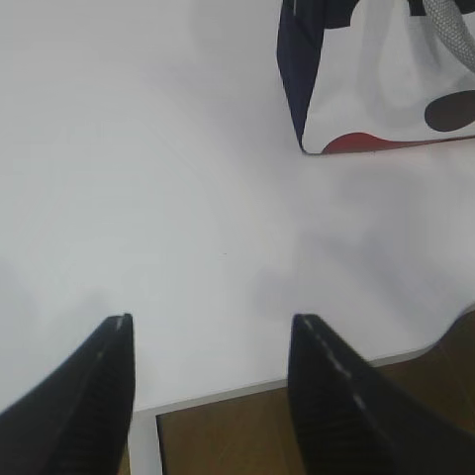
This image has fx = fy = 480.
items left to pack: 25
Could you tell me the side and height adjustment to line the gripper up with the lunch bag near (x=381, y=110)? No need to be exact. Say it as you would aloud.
right: thirteen centimetres, up: two centimetres

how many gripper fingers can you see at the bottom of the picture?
two

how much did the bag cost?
can't tell from the photo

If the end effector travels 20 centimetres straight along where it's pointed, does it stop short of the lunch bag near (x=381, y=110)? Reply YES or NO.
YES

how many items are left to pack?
25 items

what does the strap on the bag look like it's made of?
it looks like woven fabric webbing.

